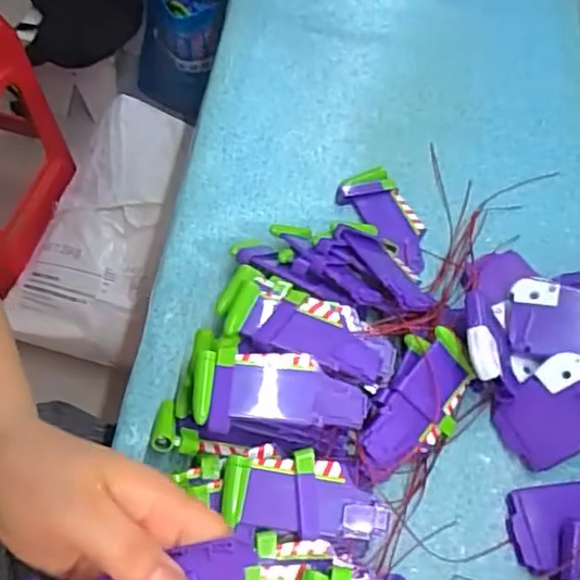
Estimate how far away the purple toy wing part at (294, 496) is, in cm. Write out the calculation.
Opposite edges: (220, 493), (390, 512)
True size ≈ 9.1 cm
Size in the image = √((390 - 220)² + (512 - 493)²) = 171 px
Focal length ≈ 650 px
Distance = focal length × true size / size in the image = 650 × 9.1 / 171 = 34.6 cm
